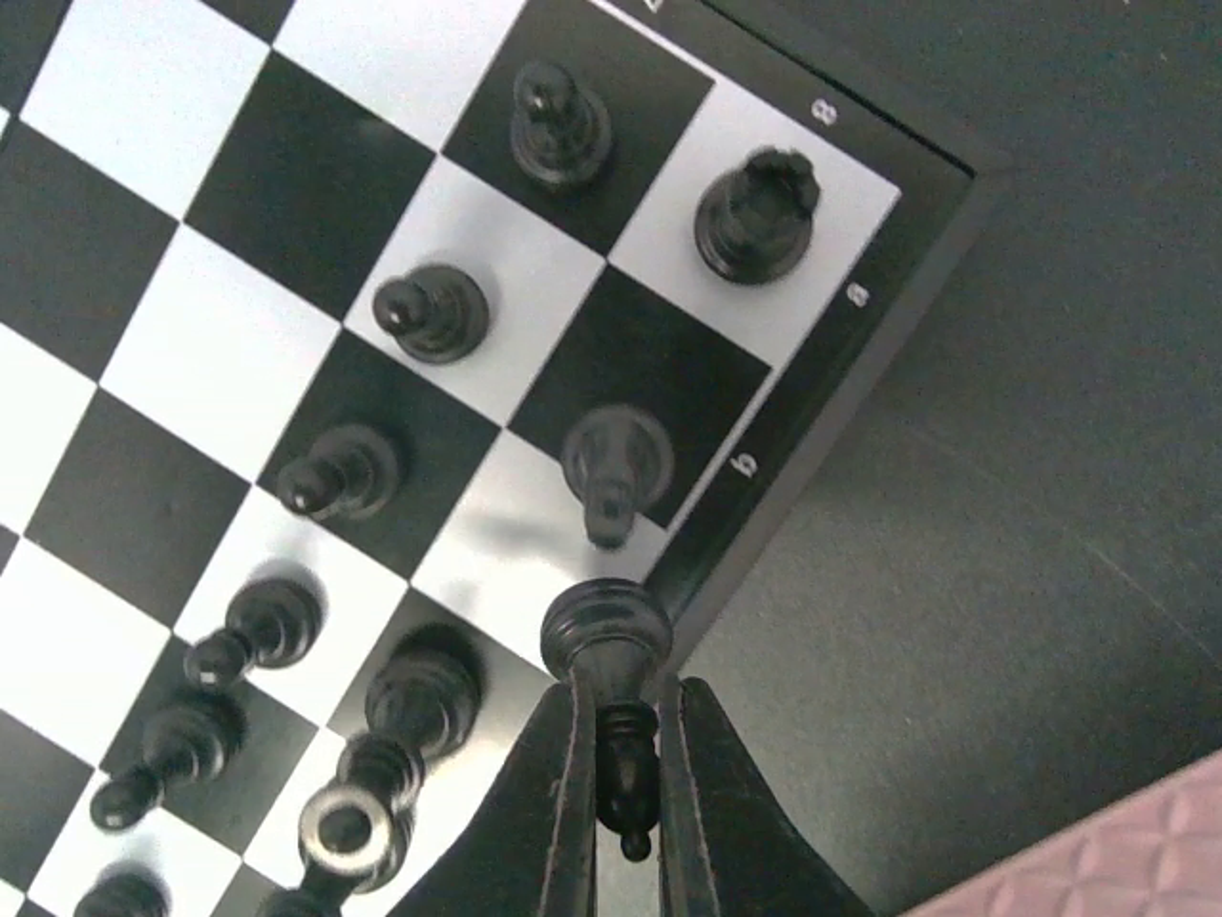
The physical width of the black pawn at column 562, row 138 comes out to 1.5 cm.
